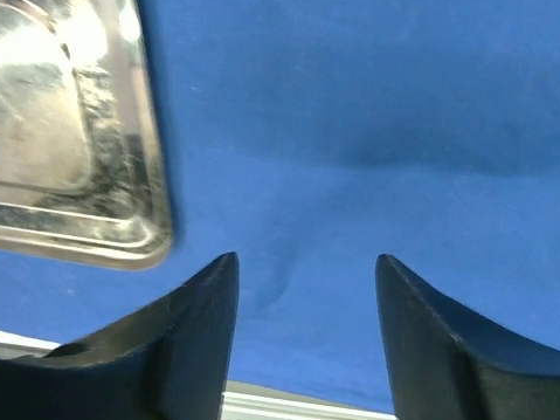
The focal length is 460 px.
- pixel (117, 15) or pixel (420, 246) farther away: pixel (420, 246)
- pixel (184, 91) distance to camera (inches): 7.1
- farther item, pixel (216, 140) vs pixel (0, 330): pixel (0, 330)
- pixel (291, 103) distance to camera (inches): 6.8
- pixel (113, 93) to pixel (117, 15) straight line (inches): 1.3
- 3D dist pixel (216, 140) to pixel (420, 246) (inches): 3.9
